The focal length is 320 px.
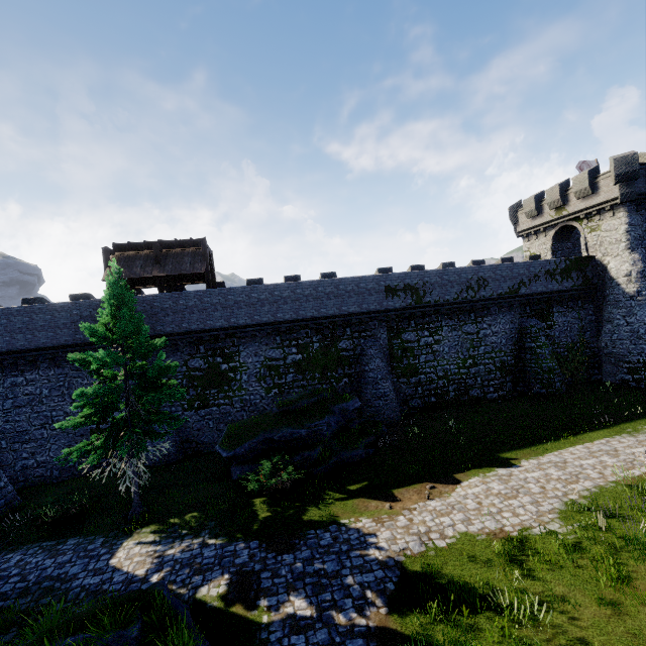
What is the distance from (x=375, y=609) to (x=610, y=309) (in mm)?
28408

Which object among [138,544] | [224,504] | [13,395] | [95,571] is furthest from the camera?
[13,395]

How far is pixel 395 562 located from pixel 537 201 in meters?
33.2

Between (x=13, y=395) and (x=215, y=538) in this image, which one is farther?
(x=13, y=395)

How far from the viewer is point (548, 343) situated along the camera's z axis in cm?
2486

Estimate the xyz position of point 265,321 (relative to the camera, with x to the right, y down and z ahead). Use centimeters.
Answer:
(-380, -10, 2150)

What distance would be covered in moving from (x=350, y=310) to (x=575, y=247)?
86.9 ft

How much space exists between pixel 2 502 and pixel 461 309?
2931 centimetres

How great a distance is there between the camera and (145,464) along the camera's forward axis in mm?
19984

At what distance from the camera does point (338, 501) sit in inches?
531

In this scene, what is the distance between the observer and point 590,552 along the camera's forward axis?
29.8 ft

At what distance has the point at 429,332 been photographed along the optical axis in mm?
24297

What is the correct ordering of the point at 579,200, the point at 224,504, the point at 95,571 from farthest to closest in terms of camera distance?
the point at 579,200 > the point at 224,504 > the point at 95,571

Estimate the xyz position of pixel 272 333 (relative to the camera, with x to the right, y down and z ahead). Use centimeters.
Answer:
(-349, 72, 2209)

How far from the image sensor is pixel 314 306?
22141mm

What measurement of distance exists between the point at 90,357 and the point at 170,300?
880 centimetres

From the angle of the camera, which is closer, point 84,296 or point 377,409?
point 377,409

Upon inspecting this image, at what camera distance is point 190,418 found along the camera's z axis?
831 inches

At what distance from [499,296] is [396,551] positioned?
67.7 ft

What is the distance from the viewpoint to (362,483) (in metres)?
14.6

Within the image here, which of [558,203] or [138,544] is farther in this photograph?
[558,203]

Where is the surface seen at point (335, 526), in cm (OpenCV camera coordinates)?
(46, 733, 1165)

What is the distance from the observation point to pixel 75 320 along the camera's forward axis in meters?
19.4
